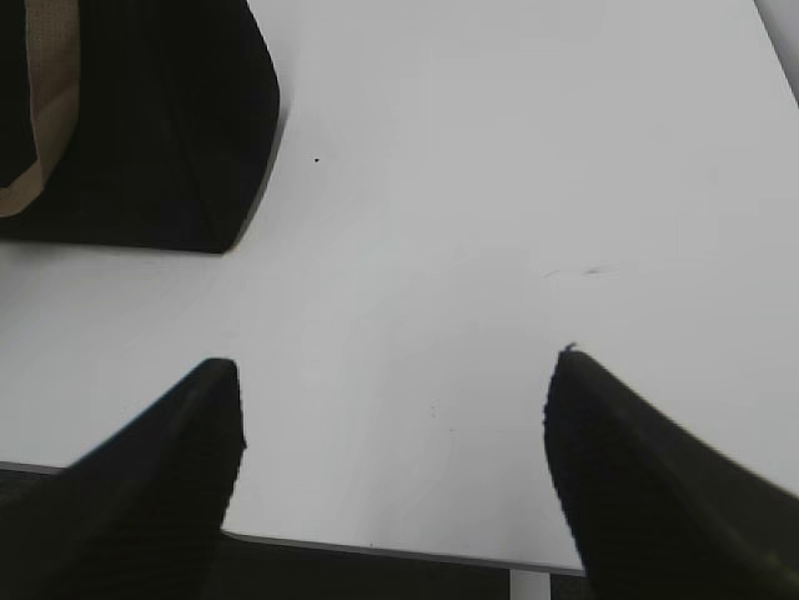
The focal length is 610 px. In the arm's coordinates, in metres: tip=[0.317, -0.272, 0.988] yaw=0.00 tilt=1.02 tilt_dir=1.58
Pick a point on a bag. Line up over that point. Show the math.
Bag: pixel (149, 126)
Where the gripper would land: (400, 580)
Error right in the picture ~ -0.136 m
Error up in the picture ~ 0.222 m
Picture right, in the arm's axes = (cos(yaw), sin(yaw)) = (cos(0.00), sin(0.00)) = (1.000, 0.000)
Picture up, in the arm's axes = (-sin(yaw), cos(yaw)) = (0.000, 1.000)
Move = error right * picture right + error up * picture up = -0.136 * (1.000, 0.000) + 0.222 * (0.000, 1.000) = (-0.136, 0.222) m
New position = tip + move = (0.317, -0.272) + (-0.136, 0.222) = (0.181, -0.050) m
Distance to move = sqrt((-0.136)**2 + 0.222**2) = 0.260 m
Lined up already (within 0.02 m)? 0.260 >= 0.02, so no
